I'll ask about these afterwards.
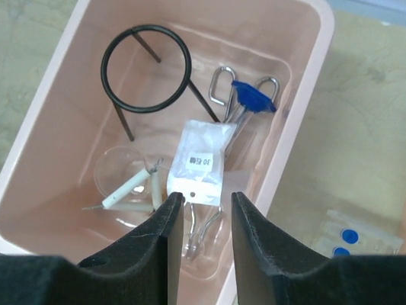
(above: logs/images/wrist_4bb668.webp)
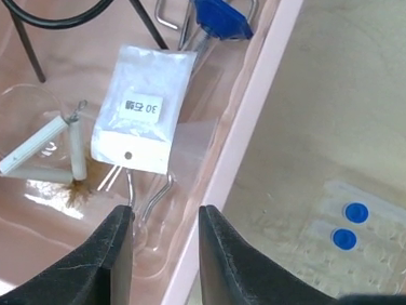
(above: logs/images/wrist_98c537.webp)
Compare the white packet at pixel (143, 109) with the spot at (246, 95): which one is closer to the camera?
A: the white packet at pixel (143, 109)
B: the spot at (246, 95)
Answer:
B
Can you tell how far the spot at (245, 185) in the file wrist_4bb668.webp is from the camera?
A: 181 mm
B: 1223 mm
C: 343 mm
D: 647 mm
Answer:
C
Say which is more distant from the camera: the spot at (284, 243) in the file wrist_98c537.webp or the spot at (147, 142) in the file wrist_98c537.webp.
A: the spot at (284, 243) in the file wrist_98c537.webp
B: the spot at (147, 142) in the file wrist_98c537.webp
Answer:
A
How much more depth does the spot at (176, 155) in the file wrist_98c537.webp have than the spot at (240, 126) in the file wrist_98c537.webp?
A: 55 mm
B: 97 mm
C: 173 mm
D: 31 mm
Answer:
B
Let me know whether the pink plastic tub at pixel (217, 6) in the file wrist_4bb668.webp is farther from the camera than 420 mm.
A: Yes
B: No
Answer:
B
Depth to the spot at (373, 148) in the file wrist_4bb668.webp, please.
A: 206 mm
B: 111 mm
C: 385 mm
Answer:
C
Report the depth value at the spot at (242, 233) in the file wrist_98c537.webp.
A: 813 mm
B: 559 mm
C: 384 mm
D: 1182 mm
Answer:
C
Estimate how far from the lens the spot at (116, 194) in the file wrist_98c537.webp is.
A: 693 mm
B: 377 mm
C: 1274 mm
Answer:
B
